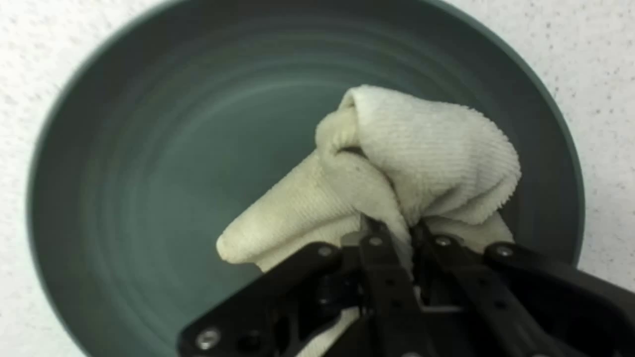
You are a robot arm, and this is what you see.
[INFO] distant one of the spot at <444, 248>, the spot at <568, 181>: the spot at <568, 181>
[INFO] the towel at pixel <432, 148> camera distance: 13.5 centimetres
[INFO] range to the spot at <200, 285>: 21.4 centimetres
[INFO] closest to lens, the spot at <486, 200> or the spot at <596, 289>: the spot at <596, 289>
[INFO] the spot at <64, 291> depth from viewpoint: 18.7 centimetres
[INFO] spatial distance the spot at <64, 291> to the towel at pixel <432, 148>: 19.3 centimetres
